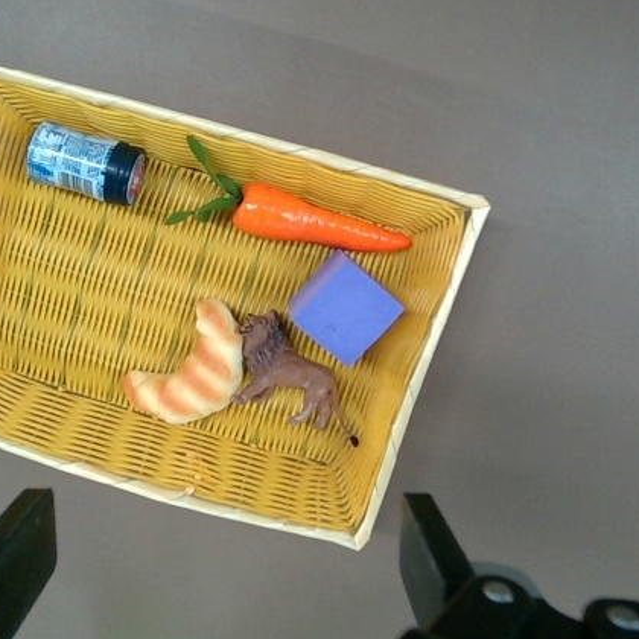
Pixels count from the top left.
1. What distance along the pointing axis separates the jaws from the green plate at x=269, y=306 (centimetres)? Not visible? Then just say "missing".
missing
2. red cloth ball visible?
nope
